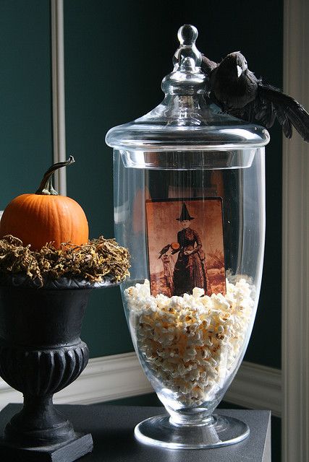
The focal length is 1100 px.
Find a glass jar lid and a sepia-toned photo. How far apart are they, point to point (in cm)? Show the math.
Glass jar lid: at (187, 112), depth ≈ 126.9 cm
Sepia-toned photo: at (185, 246), depth ≈ 122.1 cm
Difference across the image ≈ 15.4 cm
Depth difference = 126.9 - 122.1 = 4.8 cm
Distance = √(difference across the image² + depth difference²) = √(15.4² + 4.8²) = 16.1 cm
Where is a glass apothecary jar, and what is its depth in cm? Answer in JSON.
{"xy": [190, 250], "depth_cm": 121.9}
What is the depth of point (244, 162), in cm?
125.6
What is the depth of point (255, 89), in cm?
127.9
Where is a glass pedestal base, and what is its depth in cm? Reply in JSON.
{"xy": [191, 433], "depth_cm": 125.7}
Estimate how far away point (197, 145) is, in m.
1.221
